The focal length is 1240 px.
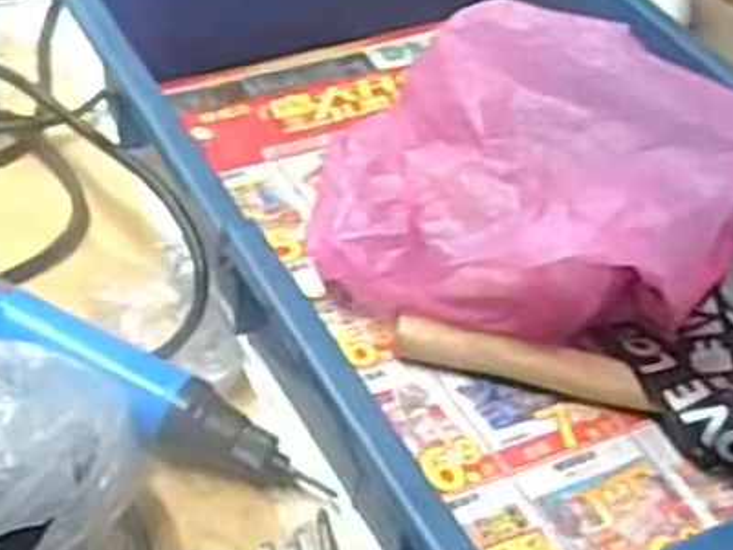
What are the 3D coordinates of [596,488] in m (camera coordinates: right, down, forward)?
(0.096, 0.090, 0.523)

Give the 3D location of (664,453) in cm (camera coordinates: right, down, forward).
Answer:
(12.8, 7.7, 54.1)

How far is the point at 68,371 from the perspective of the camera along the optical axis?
1.527ft

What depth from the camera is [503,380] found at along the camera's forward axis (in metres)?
0.561

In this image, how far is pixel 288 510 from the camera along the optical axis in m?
0.504

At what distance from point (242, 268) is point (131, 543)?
0.119m

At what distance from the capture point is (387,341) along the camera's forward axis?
1.867 feet

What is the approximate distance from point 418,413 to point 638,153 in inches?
5.75

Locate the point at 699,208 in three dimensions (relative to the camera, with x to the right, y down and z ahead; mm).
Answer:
(134, -27, 513)

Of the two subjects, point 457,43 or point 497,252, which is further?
point 457,43

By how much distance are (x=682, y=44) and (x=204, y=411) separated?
13.02 inches

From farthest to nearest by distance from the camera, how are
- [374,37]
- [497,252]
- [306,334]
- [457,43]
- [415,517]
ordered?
[374,37] → [457,43] → [497,252] → [306,334] → [415,517]

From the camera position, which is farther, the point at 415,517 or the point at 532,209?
the point at 532,209

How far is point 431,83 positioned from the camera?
591 mm

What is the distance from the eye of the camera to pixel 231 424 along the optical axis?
507 millimetres

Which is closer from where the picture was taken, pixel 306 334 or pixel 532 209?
pixel 306 334

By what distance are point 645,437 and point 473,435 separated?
0.076 meters

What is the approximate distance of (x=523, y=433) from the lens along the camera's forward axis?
54.5cm

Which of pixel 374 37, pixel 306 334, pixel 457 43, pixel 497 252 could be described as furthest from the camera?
pixel 374 37

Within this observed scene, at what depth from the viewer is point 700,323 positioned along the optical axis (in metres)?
0.584

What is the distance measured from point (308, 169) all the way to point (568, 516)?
241 millimetres

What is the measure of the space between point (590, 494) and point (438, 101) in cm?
19.5

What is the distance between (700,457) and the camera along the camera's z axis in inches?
20.87
